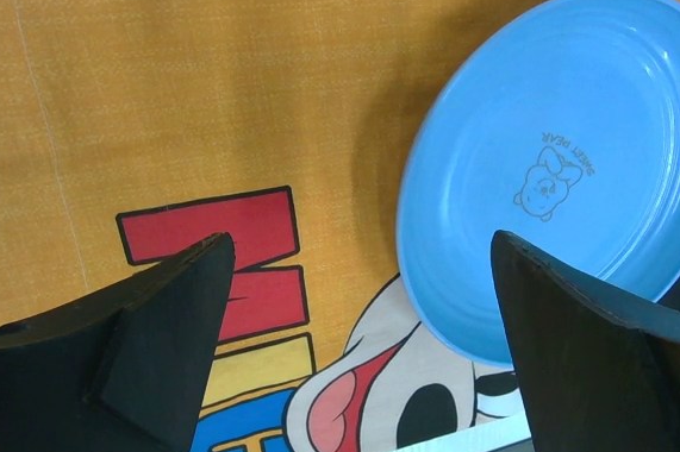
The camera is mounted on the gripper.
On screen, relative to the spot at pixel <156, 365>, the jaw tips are higher.
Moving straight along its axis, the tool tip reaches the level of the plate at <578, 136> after 10cm.
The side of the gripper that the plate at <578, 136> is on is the right.
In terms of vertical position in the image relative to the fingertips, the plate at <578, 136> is further up.
